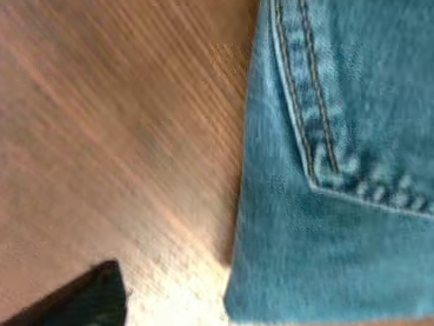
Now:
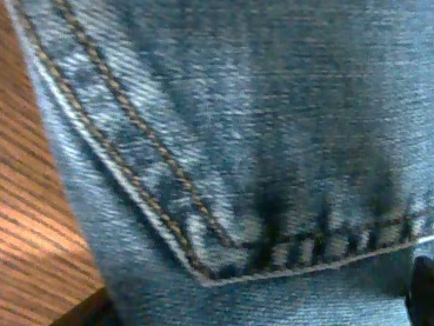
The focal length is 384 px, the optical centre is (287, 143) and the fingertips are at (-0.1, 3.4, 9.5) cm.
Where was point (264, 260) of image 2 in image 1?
[351, 187]
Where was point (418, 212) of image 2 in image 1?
out of view
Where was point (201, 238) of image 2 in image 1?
[321, 158]
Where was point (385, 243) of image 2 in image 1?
[432, 211]
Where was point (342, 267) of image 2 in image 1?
[396, 214]
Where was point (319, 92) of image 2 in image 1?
[428, 97]
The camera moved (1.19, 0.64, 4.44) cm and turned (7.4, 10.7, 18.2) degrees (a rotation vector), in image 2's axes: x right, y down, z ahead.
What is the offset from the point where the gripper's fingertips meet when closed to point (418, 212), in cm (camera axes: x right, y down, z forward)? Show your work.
In image 1: out of view, so can't triangulate
Estimated depth ≈ 9.9 cm
Right of the camera = (x − centre x) × depth / focal length = (418 − 287) × 9.9 / 384 = 3.4 cm
Down from the camera = (y − centre y) × depth / focal length = (212 − 143) × 9.9 / 384 = 1.8 cm
From the fingertips = (right, down, depth) − fingertips = (3.4, 1.8, 9.9) − (-0.1, 3.4, 9.5) = (3.5, -1.6, 0.4) cm
Would the fingertips close on that exact spot? maybe
